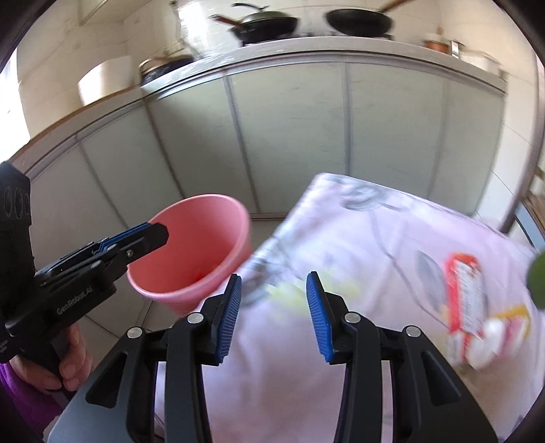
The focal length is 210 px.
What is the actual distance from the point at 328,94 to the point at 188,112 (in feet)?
1.713

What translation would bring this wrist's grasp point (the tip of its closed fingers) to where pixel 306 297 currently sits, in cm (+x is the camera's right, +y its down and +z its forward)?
(3.5, 4.3, 9.0)

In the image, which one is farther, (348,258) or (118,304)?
(118,304)

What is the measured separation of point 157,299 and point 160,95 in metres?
0.790

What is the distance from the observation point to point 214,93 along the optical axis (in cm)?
62.4

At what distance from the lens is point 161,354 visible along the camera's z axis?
0.200 feet

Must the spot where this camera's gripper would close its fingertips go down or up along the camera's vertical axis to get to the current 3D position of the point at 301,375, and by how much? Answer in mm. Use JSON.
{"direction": "down", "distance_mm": 102}

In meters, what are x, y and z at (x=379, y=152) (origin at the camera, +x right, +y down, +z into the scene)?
(0.395, -0.269, 0.678)

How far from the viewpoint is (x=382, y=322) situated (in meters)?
0.179

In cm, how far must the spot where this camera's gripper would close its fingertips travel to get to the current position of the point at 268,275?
11.9

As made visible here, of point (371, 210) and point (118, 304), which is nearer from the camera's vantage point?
point (371, 210)

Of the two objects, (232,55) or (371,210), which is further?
(232,55)

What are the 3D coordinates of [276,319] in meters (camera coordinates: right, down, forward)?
(0.003, 0.099, 0.205)

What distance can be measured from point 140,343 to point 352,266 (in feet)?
0.754

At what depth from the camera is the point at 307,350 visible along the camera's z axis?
175 mm

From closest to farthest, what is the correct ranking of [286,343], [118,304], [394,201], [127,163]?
[286,343]
[394,201]
[118,304]
[127,163]

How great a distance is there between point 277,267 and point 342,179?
0.195 m

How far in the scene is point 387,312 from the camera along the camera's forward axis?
18.5cm

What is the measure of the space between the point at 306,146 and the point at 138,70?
945 mm

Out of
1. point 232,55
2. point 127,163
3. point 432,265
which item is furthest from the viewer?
point 127,163

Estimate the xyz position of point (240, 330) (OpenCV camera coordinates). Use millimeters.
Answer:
(-34, 110, 199)

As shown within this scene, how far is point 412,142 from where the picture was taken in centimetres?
61.4

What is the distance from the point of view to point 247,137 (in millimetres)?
735

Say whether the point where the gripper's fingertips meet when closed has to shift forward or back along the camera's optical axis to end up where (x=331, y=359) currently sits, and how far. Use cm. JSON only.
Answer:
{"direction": "back", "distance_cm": 6.6}

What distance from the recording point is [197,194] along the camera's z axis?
38.04 inches

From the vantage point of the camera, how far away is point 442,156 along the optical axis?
60.6 cm

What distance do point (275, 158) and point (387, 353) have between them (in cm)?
78.3
